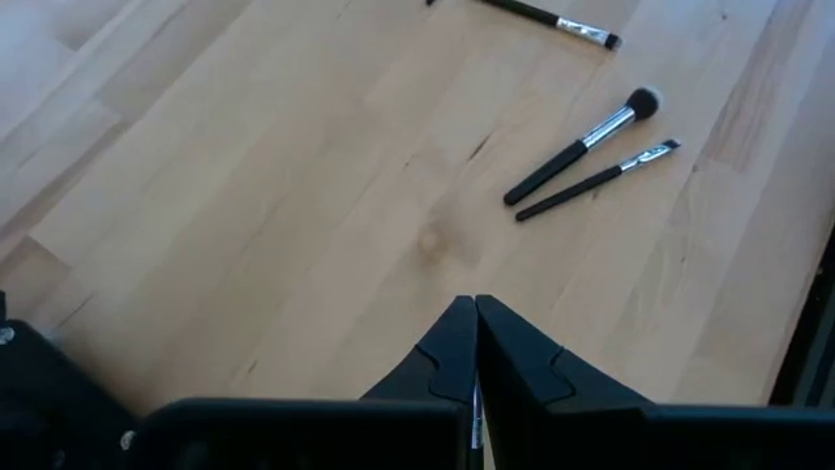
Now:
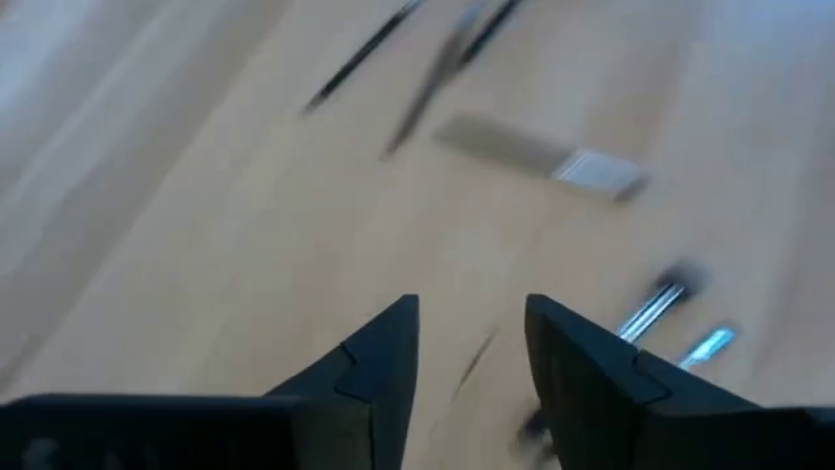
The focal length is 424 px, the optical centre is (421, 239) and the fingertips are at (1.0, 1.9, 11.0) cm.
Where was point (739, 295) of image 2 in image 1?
[685, 119]
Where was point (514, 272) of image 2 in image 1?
[514, 93]
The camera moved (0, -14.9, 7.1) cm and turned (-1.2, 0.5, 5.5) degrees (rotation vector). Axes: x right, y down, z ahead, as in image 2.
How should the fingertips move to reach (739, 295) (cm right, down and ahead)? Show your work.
In image 1: (685, 119)
Lens distortion: small
Corrected for the turn = (685, 119) rotated by (1.2, -0.5, -5.5) degrees = (669, 85)
Disparity in y = 85 - 295 = -210 px
Pixels from centre = 85 - 239 = -154 px
Depth = (focal length × move down - pixels from centre × move ahead) / disparity = (424 × (-14.9) - (-154) × 7.1) / (-210) = (-6317.6 - (-1093.4)) / (-210) = -5224.2 / (-210) = 24.9 cm
Right of the camera ≈ 18.9 cm
Down from the camera ≈ 3.3 cm
Offset = (right, down, depth) - fingertips = (18.9, 3.3, 24.9) - (1.0, 1.9, 11.0) = (17.9, 1.4, 13.9) cm
Would closing now pinch that exact spot? no
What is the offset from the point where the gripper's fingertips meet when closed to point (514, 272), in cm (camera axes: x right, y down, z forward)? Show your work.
In image 1: (514, 93)
Lens distortion: small
Corrected for the turn = (514, 93) rotated by (1.2, -0.5, -5.5) degrees = (496, 75)
Disparity in y = 75 - 272 = -197 px
Pixels from centre = 75 - 239 = -164 px
Depth = (focal length × move down - pixels from centre × move ahead) / disparity = (424 × (-14.9) - (-164) × 7.1) / (-197) = (-6317.6 - (-1164.4)) / (-197) = -5153.2 / (-197) = 26.2 cm
Right of the camera = (x - centre x) × depth / focal length = (514 - 421) × 26.2 / 424 = 5.7 cm
Down from the camera = (y - centre y) × depth / focal length = (272 - 239) × 26.2 / 424 = 2.0 cm
Offset = (right, down, depth) - fingertips = (5.7, 2.0, 26.2) - (1.0, 1.9, 11.0) = (4.7, 0.1, 15.2) cm
Would closing now pinch that exact spot? no
